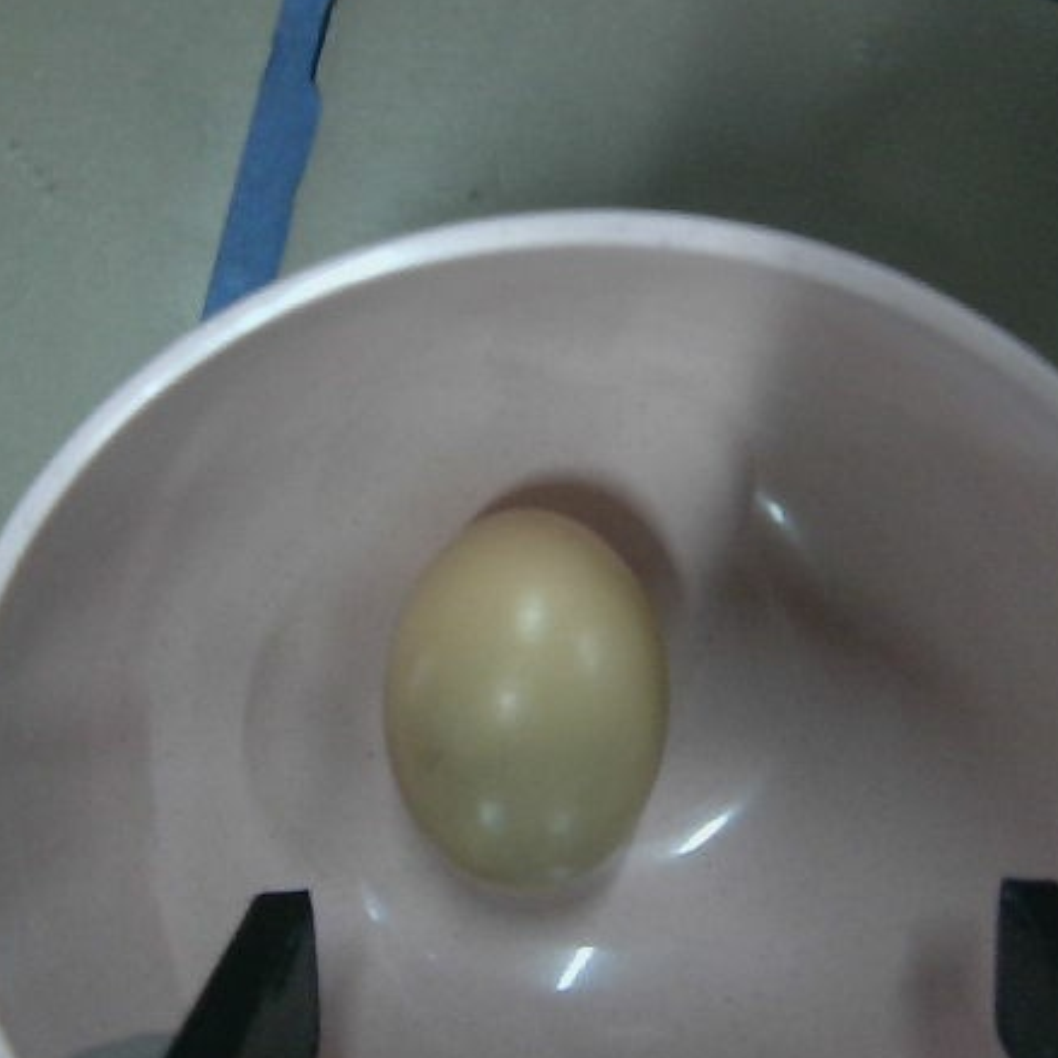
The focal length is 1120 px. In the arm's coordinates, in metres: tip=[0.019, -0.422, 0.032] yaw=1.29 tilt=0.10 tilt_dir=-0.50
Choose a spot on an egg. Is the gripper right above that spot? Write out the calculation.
Egg: pixel (524, 709)
Where the gripper would land: (639, 817)
Error right in the picture ≈ -0.017 m
Error up in the picture ≈ 0.030 m
Picture right, in the arm's axes = (cos(yaw), sin(yaw)) = (cos(1.29), sin(1.29)) = (0.277, 0.961)
Picture up, in the arm's axes = (-sin(yaw), cos(yaw)) = (-0.961, 0.277)
Move = error right × picture right + error up × picture up = -0.017 × (0.277, 0.961) + 0.030 × (-0.961, 0.277) = (-0.034, -0.008) m
Target = tip + move = (0.019, -0.422) + (-0.034, -0.008) = (-0.015, -0.430) m
Length of the move = √((-0.034)² + (-0.008)²) = 0.035 m
Lined up (within 0.02 m)? 0.035 ≥ 0.02, so no
